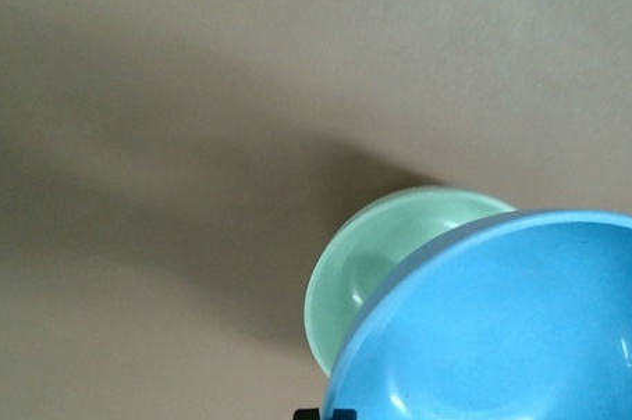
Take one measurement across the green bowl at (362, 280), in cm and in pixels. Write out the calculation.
Actual size ≈ 10.6 cm
Edge pixels: (305, 328), (459, 189)
Size in pixels = √((459 - 305)² + (328 - 189)²) = 207 px
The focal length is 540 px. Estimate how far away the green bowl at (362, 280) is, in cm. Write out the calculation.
Depth = focal length · actual size / size in pixels = 540 · 10.6 / 207 = 27.7 cm
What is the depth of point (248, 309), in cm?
33.4
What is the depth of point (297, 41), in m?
0.28
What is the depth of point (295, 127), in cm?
29.4
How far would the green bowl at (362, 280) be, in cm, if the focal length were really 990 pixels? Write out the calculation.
Depth = focal length · actual size / size in pixels = 990 · 10.6 / 207 = 50.7 cm
